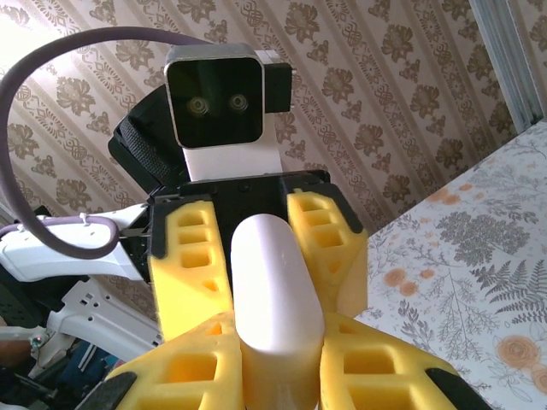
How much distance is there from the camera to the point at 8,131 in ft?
2.038

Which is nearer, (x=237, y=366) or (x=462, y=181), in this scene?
(x=237, y=366)

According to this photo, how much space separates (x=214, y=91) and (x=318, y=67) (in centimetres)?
56.9

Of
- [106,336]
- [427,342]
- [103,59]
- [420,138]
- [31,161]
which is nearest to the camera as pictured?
[106,336]

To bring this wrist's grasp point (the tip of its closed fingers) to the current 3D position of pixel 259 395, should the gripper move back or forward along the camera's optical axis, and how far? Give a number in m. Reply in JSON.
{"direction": "back", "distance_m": 0.018}

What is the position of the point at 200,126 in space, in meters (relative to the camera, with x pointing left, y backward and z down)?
(0.035, -0.155, -0.036)

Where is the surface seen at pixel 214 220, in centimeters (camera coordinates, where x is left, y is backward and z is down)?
(2.6, -14.0, 0.7)

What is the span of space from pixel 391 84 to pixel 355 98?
7.9 centimetres

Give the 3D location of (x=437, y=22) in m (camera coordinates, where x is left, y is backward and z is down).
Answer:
(-0.321, -0.657, -0.363)

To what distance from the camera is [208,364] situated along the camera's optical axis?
0.235 ft

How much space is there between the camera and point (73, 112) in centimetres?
62.4

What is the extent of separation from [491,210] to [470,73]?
0.321 m

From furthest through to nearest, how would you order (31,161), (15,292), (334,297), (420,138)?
(420,138) → (31,161) → (15,292) → (334,297)

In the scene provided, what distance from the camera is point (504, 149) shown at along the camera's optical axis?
67.3 cm

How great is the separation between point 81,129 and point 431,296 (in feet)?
2.249

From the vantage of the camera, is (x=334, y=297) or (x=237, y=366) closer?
(x=237, y=366)

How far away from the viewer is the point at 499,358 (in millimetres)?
382

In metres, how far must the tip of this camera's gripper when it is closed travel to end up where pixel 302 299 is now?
0.022

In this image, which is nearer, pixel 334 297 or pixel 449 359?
pixel 334 297

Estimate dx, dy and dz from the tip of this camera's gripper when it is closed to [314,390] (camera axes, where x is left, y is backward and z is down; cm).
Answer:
(-0.8, 1.7, 0.7)

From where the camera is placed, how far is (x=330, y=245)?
13.1cm

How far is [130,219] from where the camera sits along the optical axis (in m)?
0.325

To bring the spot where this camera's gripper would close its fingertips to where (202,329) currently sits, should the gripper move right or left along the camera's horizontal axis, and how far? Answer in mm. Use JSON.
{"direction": "left", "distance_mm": 19}

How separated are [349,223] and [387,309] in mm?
453

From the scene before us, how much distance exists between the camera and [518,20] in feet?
2.073

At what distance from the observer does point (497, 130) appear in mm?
752

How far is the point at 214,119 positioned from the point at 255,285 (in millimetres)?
98
